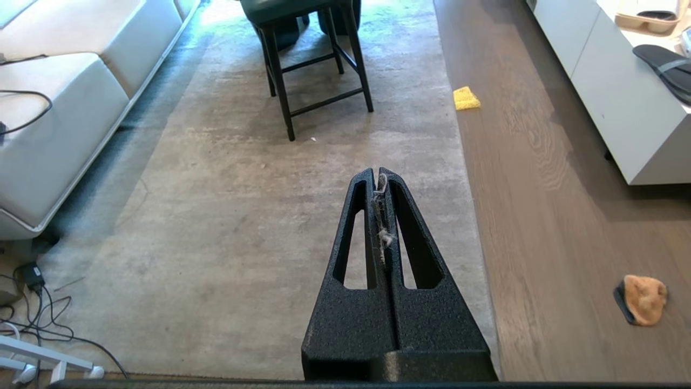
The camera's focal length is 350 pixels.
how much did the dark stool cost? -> Can't tell the stool's price from a photo.
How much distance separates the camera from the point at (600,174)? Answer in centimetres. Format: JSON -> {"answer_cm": 130.8}
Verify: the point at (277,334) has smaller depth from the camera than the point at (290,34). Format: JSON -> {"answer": true}
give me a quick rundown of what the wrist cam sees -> The camera looks down past a black gripper at a room with a worn-looking grey-beige rug on a wood floor. There's a white couch on the left, a dark stool at the top, and a white cabinet on the right with some items on it. A yellow item and a brown-and-black item lie on the right side, and cables are tangled at the lower left.
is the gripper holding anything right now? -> No, the jaws look closed with no object held between them.
